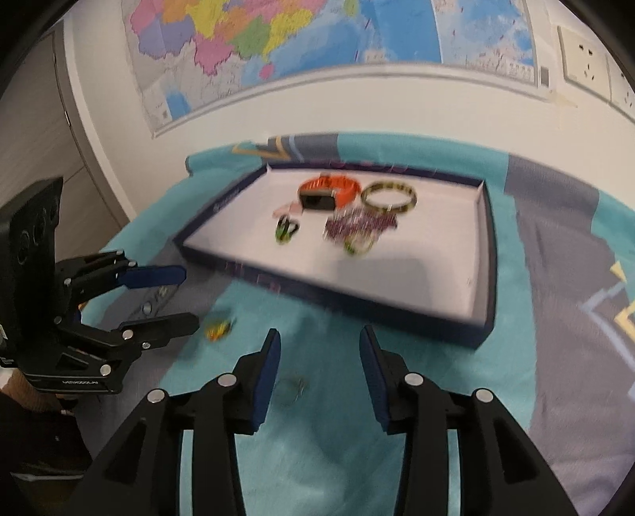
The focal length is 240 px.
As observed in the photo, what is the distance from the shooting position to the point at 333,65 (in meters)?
0.257

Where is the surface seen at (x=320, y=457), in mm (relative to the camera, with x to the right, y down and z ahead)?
(1, 100, 106)

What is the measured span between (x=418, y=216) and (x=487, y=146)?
175mm

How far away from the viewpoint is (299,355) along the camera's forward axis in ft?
0.504

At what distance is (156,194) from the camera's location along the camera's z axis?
2.645 ft

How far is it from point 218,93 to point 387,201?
42.3 centimetres

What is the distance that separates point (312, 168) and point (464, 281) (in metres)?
0.236

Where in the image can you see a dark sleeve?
(35, 436)

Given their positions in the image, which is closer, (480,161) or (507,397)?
(507,397)

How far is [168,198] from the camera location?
43.9cm

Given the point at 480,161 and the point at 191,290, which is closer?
the point at 191,290

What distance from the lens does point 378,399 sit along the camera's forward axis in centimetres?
7.9

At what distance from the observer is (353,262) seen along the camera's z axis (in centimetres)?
20.0

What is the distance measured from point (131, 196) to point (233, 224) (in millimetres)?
1202

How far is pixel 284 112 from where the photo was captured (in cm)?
35.2

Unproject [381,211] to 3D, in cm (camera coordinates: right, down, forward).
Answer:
(6.3, -6.3, 23.0)

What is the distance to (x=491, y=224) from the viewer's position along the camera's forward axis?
0.159m

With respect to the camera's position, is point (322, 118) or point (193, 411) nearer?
point (193, 411)
